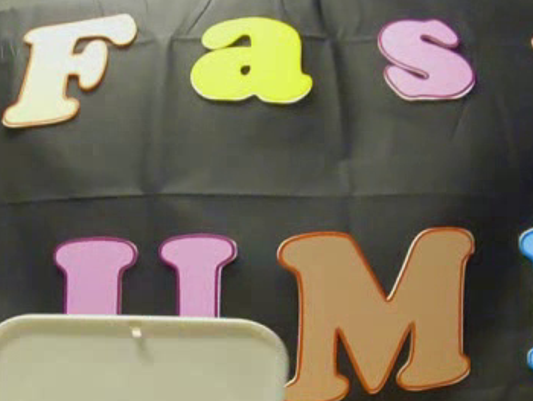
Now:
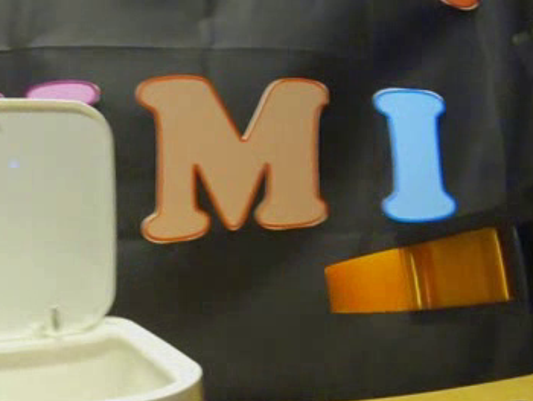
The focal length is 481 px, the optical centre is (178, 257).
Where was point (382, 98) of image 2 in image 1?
[528, 239]
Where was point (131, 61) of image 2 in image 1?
[270, 213]
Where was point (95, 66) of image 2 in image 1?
[232, 218]
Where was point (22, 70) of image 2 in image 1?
[156, 220]
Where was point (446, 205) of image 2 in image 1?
out of view
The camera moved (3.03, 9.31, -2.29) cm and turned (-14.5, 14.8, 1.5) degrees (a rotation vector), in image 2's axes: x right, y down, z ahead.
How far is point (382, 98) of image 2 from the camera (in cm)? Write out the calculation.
Match in image 1: (528, 239)
Lens distortion: too large to triangulate
Depth: about 76.5 cm
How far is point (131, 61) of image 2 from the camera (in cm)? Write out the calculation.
Match in image 1: (270, 213)
Lens distortion: too large to triangulate
Depth: about 73.7 cm
